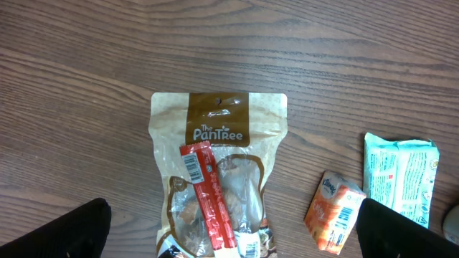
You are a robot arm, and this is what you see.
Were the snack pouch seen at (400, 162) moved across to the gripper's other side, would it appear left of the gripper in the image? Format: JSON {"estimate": "yes"}
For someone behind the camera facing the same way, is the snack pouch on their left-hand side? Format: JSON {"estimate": "no"}
